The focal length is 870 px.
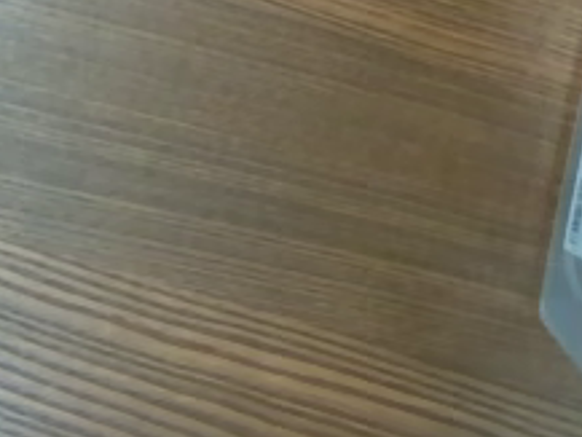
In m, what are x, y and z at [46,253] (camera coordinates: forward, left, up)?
(0.356, 0.095, -0.013)

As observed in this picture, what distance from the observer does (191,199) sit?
1.159ft

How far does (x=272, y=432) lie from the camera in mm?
370

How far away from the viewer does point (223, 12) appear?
0.342m

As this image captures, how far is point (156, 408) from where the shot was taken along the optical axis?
1.204 feet

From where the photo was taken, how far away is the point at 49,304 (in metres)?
0.359

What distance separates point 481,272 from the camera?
1.186 feet

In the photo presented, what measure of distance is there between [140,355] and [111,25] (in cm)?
13.2

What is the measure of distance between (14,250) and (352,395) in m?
0.148

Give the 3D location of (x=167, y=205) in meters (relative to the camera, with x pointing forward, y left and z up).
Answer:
(0.354, 0.048, 0.006)

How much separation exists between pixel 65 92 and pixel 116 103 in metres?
0.020

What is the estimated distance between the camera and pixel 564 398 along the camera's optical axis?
0.372m

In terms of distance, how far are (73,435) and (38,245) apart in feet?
0.259

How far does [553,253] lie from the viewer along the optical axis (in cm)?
35.7

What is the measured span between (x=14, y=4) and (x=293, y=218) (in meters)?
0.136

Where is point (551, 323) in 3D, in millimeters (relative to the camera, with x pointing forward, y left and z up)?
(359, -109, -43)

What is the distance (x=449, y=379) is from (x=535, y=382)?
37 millimetres

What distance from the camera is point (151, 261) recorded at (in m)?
0.357
